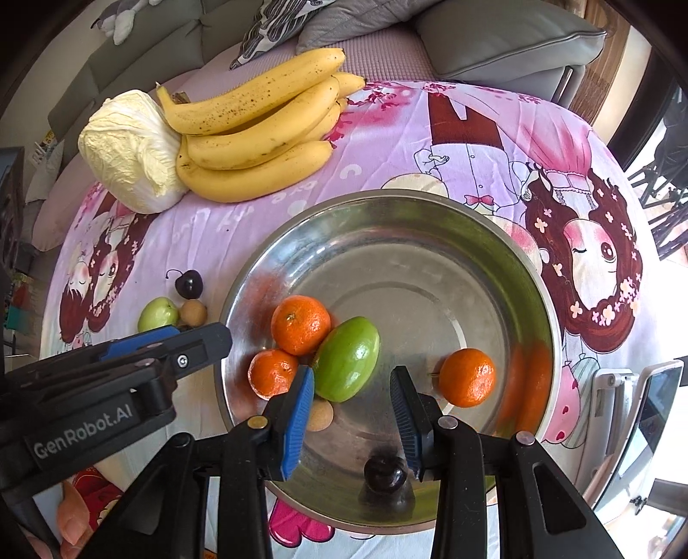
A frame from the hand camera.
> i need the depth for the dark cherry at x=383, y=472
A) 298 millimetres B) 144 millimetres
B
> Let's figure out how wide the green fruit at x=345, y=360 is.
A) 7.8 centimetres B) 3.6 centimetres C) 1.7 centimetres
B
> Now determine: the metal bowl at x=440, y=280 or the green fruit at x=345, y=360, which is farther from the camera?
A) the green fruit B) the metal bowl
B
